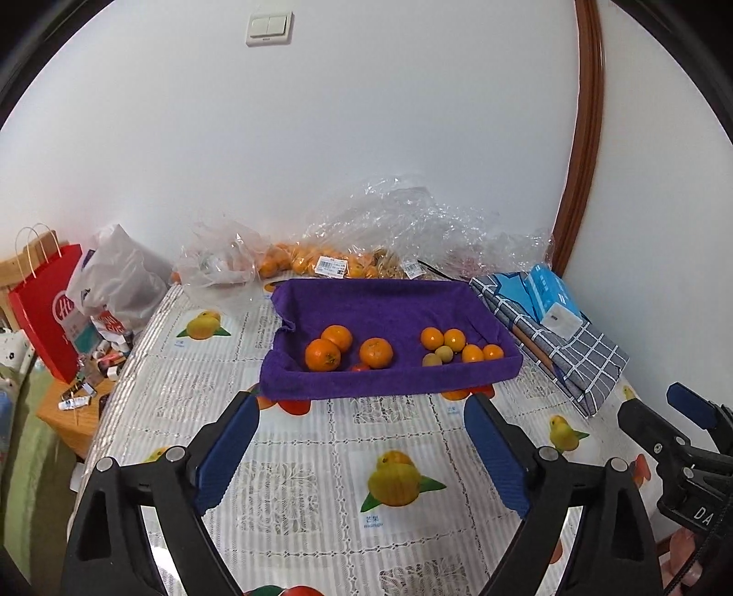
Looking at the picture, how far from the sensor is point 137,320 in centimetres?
46.1

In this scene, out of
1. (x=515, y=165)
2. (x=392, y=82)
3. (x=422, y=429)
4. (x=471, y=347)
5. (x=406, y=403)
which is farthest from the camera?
(x=515, y=165)

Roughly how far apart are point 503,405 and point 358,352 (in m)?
0.212

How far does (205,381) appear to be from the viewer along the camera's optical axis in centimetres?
31.0

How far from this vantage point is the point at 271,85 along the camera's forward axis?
38.4 cm

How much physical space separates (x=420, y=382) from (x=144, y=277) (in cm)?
57.3

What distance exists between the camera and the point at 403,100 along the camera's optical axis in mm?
441

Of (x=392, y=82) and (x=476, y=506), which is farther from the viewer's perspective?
(x=392, y=82)

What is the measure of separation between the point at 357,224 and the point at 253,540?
1.826 ft

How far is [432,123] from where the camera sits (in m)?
0.477

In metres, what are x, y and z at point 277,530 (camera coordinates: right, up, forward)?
(-0.075, -0.187, 0.188)

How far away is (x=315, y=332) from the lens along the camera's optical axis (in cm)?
40.2

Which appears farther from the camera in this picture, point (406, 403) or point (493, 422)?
point (406, 403)

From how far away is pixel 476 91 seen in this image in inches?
16.91

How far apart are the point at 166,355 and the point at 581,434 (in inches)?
23.70

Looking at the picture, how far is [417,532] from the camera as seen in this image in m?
0.198

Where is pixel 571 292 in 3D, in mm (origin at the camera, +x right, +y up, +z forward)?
(612, 76, 657)

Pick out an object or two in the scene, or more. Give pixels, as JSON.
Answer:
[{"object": "small red fruit", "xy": [360, 366]}]
